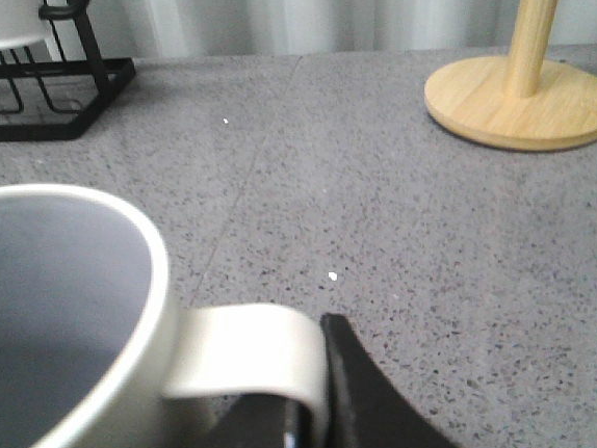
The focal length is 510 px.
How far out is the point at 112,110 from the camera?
412mm

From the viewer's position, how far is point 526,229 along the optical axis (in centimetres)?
25.7

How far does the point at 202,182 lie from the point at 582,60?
32.8 centimetres

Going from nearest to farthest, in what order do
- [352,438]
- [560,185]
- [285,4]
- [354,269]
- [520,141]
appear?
[352,438], [354,269], [560,185], [520,141], [285,4]

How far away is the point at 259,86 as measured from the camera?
430 millimetres

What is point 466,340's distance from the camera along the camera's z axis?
0.205 m

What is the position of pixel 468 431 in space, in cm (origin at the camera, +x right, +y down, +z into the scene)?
(5.8, 7.1, 17.5)

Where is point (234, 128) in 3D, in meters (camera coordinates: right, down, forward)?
(-0.046, -0.069, 0.372)

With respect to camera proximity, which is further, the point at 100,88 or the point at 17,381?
the point at 100,88

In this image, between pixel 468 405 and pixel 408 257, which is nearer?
pixel 468 405

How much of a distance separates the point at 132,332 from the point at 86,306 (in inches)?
0.47

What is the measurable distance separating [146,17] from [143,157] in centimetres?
21.0

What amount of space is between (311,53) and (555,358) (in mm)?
367

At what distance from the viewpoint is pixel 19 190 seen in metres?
0.101

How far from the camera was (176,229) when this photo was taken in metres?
0.281

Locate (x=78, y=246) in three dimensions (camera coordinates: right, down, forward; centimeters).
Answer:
(-4.5, 0.5, 10.7)

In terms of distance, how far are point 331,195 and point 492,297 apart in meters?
0.108

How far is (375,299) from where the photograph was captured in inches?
8.91

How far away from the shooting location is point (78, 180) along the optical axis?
13.01 inches

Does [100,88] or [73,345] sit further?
[100,88]

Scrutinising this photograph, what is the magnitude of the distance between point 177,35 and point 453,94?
0.277m

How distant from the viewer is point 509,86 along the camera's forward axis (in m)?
0.343

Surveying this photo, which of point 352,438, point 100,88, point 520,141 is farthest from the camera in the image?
point 100,88
